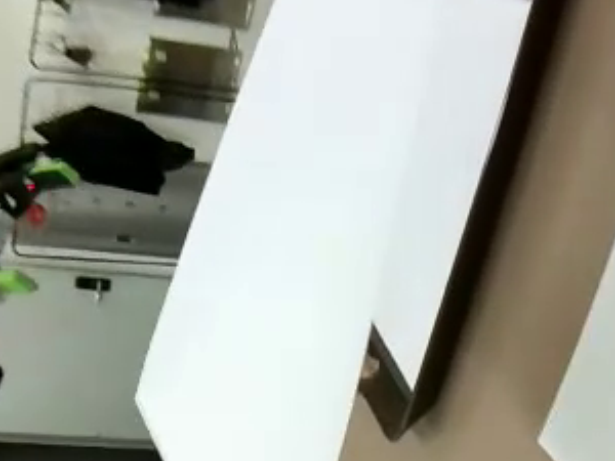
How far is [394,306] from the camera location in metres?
0.609

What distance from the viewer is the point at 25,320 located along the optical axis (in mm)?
4375

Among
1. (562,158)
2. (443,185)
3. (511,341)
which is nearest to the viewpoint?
(562,158)

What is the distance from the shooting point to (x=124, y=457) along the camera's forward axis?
478.3 cm

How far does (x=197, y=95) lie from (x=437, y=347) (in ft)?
12.376

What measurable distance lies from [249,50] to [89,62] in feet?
2.935

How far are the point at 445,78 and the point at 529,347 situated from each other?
0.235 metres

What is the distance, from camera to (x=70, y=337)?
14.682 feet

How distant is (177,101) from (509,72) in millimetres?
3761

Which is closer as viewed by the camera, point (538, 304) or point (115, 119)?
point (538, 304)

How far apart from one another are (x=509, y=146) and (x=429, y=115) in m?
0.144

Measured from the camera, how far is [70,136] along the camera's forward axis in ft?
12.638

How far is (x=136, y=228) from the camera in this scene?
4.388 metres

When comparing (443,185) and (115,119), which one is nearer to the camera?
(443,185)

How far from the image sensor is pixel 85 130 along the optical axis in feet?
12.636

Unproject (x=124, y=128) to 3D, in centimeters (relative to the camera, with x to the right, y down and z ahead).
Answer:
(-98.5, -57.1, 391.2)

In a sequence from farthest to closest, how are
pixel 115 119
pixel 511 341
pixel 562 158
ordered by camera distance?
pixel 115 119, pixel 511 341, pixel 562 158

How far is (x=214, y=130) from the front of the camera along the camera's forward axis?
4.209 meters

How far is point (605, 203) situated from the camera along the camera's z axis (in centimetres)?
37.6

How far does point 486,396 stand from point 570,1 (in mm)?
258

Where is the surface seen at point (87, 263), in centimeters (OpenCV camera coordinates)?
(-133.5, 17.5, 435.8)

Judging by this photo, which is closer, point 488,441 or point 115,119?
point 488,441

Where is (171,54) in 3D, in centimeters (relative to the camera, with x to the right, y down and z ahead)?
(-74.9, -99.2, 400.5)
